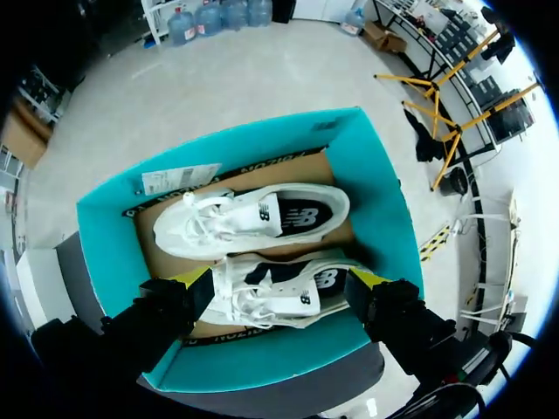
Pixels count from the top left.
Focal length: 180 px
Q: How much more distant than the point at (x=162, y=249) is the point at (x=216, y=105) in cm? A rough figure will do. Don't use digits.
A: Ninety-two centimetres.
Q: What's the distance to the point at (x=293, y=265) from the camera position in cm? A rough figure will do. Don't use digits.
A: Twenty-five centimetres.
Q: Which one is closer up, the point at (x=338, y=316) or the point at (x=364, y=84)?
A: The point at (x=338, y=316).
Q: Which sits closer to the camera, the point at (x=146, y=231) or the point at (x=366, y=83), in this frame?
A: The point at (x=146, y=231).
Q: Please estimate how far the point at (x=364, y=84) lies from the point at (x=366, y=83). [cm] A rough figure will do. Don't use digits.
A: Four centimetres.
